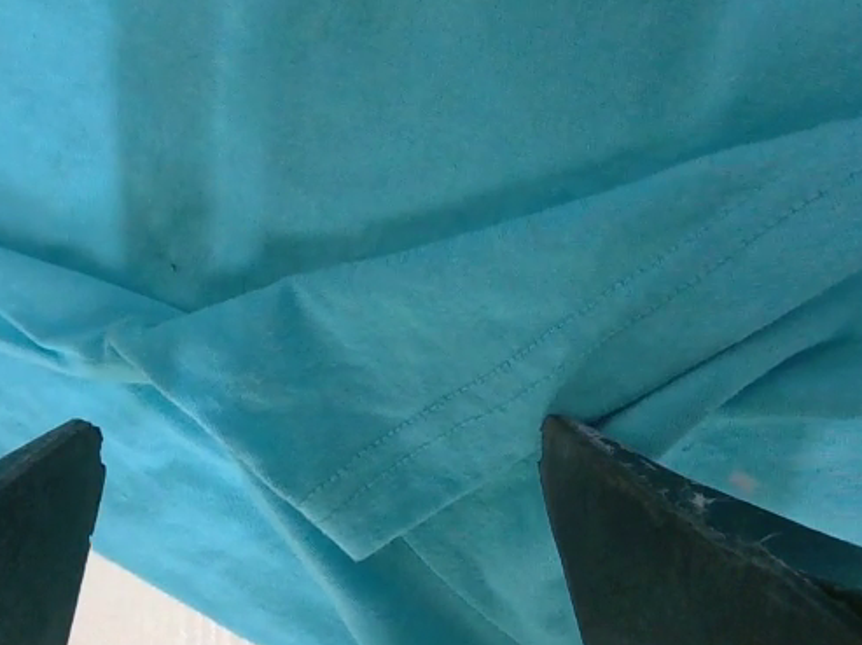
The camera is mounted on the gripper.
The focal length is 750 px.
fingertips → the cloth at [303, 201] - 51 mm
